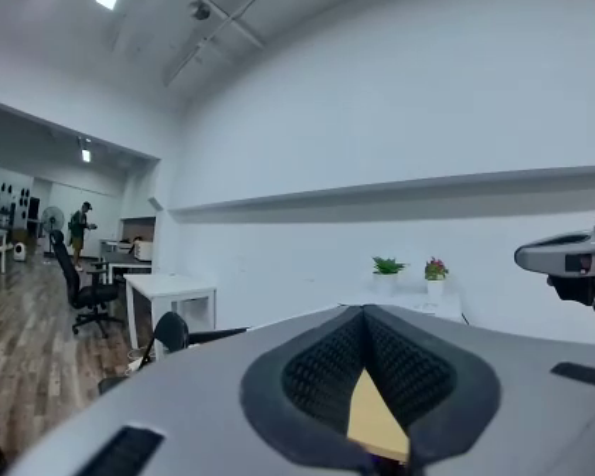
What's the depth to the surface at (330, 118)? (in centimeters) I'd say 106.7cm.
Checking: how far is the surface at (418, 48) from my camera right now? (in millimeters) It's roughly 720mm from the lens.
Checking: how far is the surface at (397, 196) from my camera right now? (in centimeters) The surface at (397, 196) sits about 96.2cm away.
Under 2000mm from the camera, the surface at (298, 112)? yep
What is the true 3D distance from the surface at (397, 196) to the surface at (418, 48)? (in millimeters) My estimate is 824mm.
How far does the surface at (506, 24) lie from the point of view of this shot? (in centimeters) Somewhere near 38.6cm.
